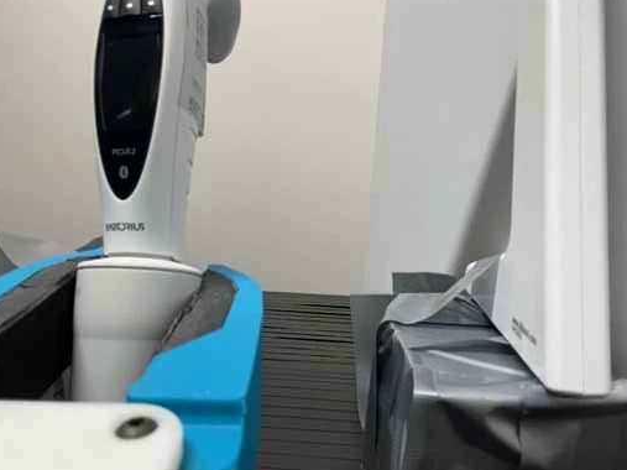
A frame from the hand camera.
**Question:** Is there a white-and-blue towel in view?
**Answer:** No.

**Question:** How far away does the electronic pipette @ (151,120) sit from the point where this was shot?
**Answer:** 120 millimeters.

